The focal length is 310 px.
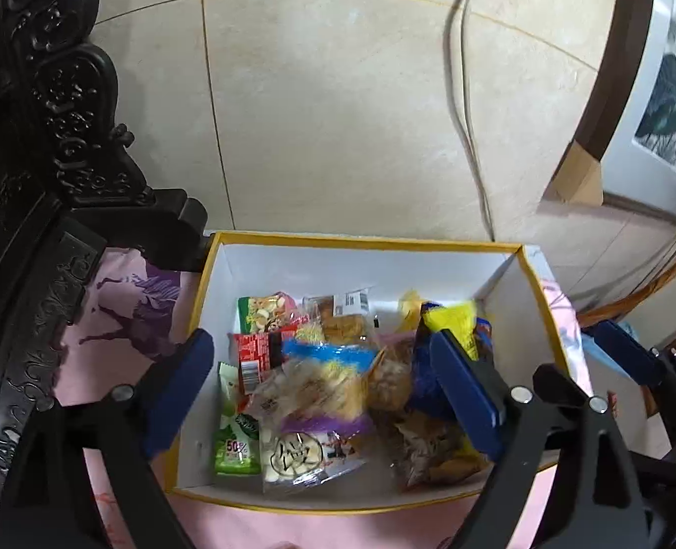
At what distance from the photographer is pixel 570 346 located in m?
0.352

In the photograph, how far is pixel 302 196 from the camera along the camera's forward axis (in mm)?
394

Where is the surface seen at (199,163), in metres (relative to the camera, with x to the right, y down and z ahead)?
(-0.175, -0.138, 0.339)

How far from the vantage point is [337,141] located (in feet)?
1.079

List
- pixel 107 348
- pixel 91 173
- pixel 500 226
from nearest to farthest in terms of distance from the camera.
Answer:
pixel 91 173 < pixel 107 348 < pixel 500 226

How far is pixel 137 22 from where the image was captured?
0.179 m

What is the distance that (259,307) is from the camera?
333mm

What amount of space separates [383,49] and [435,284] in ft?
0.859

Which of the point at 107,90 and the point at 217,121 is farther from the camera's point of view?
the point at 217,121

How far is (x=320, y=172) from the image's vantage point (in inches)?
14.32

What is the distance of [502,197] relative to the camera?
1.307 ft

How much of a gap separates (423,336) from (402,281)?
0.087 metres

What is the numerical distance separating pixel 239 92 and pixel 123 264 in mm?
289

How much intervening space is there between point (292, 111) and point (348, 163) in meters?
0.095

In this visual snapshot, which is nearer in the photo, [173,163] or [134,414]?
[134,414]

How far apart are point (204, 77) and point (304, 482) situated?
0.389 m

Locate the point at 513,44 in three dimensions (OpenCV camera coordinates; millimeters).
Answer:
(197, -240, 218)

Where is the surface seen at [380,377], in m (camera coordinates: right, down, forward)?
(0.040, 0.095, 0.271)

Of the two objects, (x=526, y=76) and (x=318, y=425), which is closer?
(x=318, y=425)

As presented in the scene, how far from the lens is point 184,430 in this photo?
0.179 metres

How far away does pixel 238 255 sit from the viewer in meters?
0.293

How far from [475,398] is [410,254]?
0.226 m

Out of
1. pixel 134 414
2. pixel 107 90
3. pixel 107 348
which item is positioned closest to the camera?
pixel 134 414
